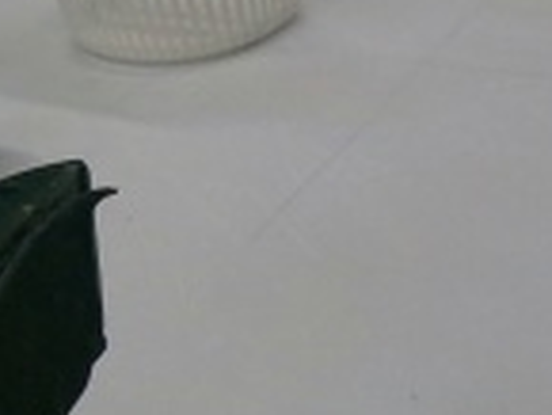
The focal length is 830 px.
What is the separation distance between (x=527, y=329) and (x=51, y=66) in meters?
0.30

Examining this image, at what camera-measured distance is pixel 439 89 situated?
0.33 m

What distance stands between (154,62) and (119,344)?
199 mm

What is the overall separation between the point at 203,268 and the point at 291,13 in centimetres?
19.3

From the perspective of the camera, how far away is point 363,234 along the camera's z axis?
0.845ft

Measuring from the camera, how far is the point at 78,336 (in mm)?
93

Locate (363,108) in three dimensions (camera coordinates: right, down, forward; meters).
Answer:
(0.035, -0.039, 0.327)

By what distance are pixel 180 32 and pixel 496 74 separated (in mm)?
146

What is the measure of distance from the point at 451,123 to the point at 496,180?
0.04 m

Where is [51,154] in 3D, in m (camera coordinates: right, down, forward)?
(-0.089, -0.022, 0.340)

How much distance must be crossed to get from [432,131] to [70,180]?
226 millimetres

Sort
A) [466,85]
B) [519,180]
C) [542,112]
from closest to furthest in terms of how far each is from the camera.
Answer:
[519,180] < [542,112] < [466,85]

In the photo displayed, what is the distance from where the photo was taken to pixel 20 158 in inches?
13.49

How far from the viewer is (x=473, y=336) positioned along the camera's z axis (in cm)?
21.1

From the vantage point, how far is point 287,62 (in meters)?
0.38

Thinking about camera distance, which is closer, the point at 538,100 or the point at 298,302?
the point at 298,302

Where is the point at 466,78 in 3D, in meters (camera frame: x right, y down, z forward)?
(0.079, -0.053, 0.335)

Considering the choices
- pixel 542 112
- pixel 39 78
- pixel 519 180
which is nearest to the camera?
pixel 519 180

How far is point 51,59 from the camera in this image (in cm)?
43.1

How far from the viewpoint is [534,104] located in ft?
1.01

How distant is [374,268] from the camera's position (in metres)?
0.24

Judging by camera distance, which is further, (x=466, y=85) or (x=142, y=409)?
(x=466, y=85)
